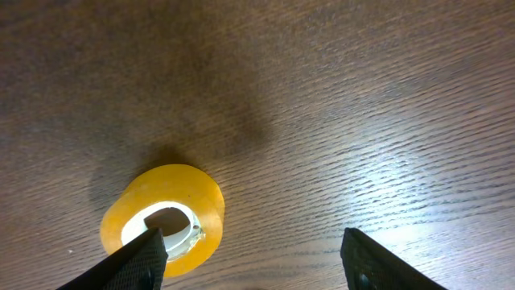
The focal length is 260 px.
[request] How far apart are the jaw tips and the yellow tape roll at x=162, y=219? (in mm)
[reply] Approximately 65mm.
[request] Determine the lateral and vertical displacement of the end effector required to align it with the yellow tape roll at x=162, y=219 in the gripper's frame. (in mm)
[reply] 49mm left, 22mm down.
